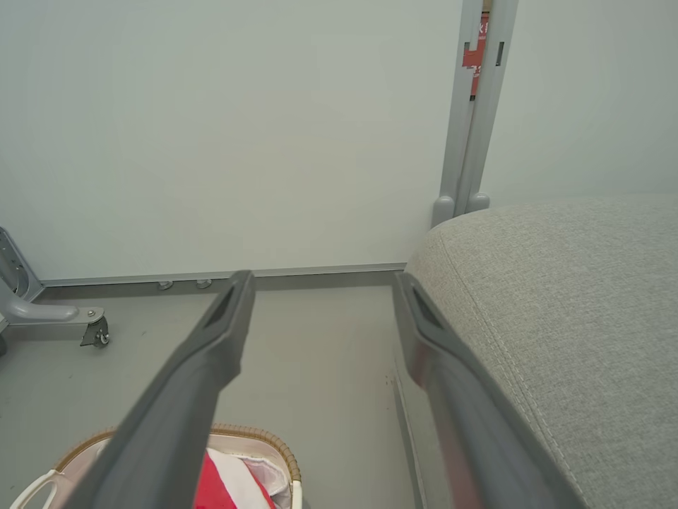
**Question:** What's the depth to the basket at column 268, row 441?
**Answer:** Close to 40.1 cm.

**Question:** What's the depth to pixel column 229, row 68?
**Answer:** Close to 59.4 cm.

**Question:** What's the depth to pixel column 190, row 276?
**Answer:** Close to 82.2 cm.

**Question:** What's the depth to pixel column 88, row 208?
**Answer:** Close to 71.7 cm.

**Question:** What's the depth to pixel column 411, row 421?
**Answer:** Close to 41.5 cm.

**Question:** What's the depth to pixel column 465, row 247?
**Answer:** Close to 39.0 cm.

